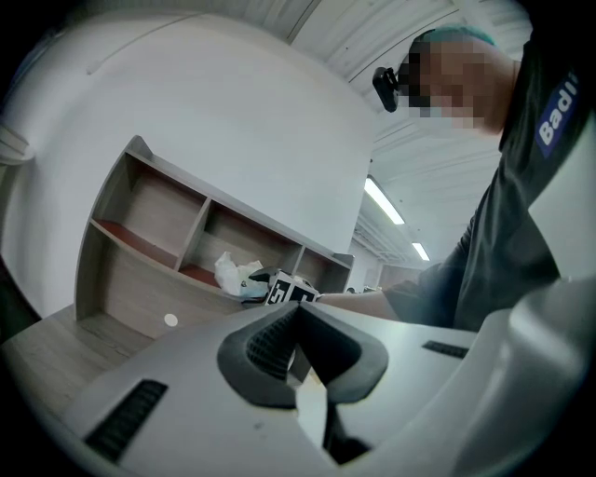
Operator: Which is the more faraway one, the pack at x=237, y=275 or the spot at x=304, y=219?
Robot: The spot at x=304, y=219
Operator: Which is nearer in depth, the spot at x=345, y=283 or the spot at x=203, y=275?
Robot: The spot at x=203, y=275
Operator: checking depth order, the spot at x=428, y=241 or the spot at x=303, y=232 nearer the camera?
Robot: The spot at x=303, y=232
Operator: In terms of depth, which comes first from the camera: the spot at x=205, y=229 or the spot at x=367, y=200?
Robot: The spot at x=205, y=229
